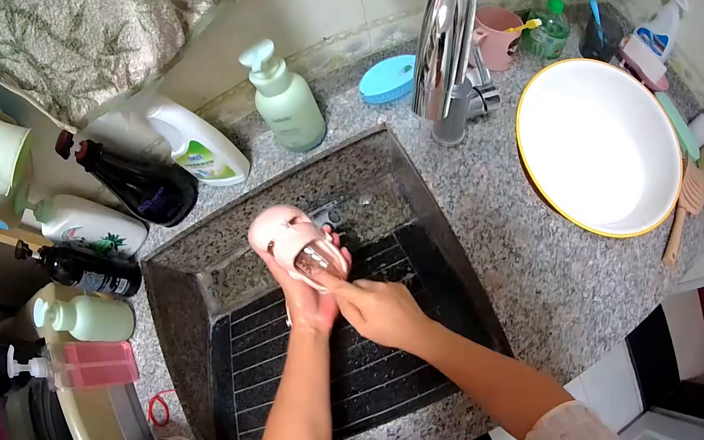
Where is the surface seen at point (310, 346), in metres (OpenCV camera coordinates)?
(-0.053, 0.160, 0.383)

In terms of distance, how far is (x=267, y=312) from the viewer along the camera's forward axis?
2.006ft

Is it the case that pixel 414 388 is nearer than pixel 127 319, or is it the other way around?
pixel 414 388

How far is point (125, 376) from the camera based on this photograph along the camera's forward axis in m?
0.430

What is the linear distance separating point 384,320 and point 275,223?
17.8 centimetres

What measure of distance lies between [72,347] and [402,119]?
0.639 meters

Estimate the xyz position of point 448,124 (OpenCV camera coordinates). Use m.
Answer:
(0.134, -0.134, 0.421)

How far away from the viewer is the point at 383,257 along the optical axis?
23.70 inches

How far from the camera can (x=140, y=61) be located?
23.1 cm

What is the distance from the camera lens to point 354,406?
1.338 ft

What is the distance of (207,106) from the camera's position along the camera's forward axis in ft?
1.382

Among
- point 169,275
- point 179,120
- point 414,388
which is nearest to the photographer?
point 179,120

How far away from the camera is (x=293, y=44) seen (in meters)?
0.399

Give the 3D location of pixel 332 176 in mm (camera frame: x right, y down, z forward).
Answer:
(-35, -81, 598)

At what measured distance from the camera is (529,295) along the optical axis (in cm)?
37.7

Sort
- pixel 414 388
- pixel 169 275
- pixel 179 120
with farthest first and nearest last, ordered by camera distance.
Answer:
pixel 169 275 → pixel 414 388 → pixel 179 120

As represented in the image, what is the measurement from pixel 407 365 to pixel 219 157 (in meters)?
0.408

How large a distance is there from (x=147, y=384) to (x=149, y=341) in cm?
8.0

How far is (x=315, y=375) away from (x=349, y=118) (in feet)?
1.255

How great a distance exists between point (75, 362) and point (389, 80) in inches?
26.09

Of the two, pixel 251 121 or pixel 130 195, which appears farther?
pixel 251 121

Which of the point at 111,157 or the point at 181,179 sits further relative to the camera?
the point at 181,179

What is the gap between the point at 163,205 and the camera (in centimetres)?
45.0
